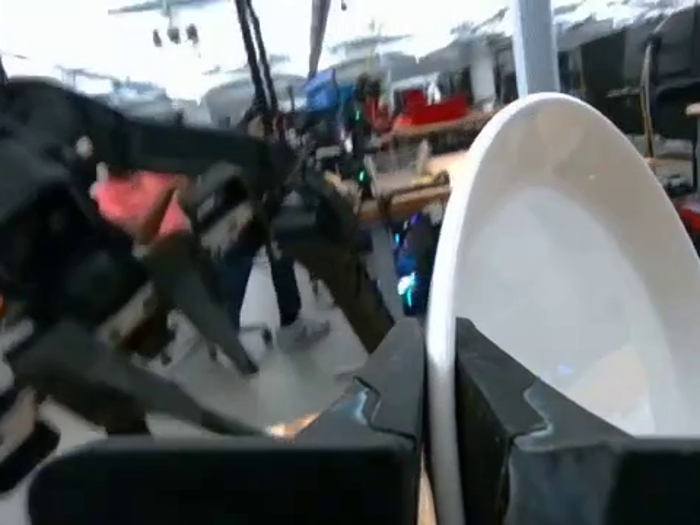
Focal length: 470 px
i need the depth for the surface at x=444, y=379 8.2 cm.
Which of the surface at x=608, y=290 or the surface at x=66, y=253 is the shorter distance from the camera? The surface at x=608, y=290.
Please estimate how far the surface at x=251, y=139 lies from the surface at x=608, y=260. 30.8 cm.
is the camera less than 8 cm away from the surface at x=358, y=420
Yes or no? Yes.
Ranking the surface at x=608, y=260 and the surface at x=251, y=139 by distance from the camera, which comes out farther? The surface at x=251, y=139.
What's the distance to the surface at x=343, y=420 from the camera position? 6.1 cm.
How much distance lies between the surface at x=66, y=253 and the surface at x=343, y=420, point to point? 21.3 cm.
